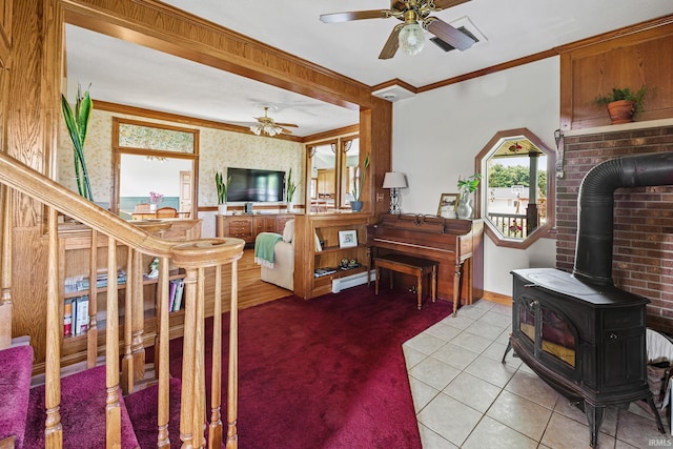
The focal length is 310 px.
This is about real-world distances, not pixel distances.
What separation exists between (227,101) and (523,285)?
4.93 metres

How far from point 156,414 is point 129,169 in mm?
9108

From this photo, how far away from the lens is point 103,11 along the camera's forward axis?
2221 millimetres

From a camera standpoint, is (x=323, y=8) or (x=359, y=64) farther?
(x=359, y=64)

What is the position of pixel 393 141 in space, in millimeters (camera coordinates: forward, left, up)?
(4492, -838, 1214)

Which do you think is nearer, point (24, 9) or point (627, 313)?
point (627, 313)

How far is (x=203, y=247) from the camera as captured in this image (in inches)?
39.7

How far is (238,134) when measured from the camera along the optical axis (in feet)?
22.7

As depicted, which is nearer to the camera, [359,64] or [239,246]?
[239,246]

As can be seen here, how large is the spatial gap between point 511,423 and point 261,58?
3544mm

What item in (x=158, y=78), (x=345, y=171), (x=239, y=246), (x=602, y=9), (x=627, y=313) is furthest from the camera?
(x=345, y=171)

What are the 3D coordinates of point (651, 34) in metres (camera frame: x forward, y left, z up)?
(2.60, -2.67, 1.61)

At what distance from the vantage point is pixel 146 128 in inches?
230

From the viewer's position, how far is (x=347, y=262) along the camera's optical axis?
425 cm

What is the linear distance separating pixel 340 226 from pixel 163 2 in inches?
114

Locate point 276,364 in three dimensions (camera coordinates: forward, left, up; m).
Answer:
(2.24, 0.44, -1.02)

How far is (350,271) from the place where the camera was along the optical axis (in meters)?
4.15

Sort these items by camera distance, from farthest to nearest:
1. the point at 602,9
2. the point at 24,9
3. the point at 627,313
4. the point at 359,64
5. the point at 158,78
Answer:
1. the point at 158,78
2. the point at 359,64
3. the point at 602,9
4. the point at 24,9
5. the point at 627,313

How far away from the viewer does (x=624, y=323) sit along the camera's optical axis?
1621mm

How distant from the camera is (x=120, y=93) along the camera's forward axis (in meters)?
4.78

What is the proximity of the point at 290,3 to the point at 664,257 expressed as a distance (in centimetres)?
352

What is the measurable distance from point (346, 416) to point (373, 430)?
0.56 ft

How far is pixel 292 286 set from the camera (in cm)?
389
